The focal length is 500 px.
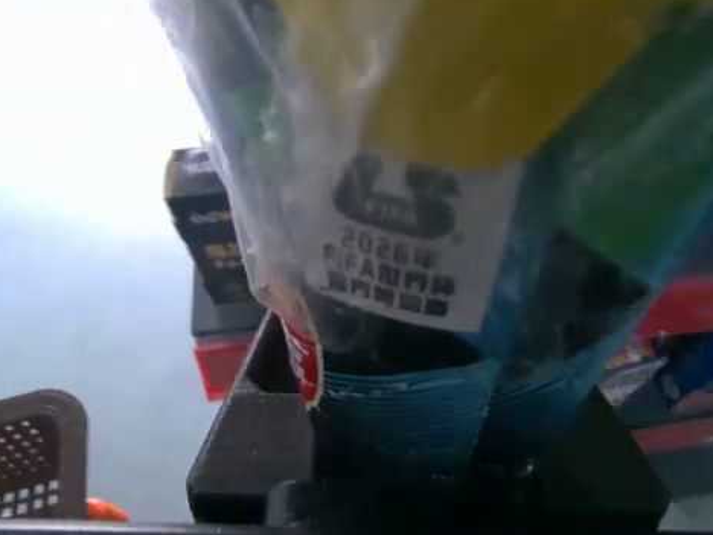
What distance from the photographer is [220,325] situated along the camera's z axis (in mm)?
320

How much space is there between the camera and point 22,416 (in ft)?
1.153

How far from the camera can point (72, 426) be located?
1.138 feet

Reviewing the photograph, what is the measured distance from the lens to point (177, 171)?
0.257m

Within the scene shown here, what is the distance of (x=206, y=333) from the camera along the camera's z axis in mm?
318

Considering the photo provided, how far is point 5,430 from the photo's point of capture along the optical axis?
0.352 m

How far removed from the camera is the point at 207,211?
0.256 m
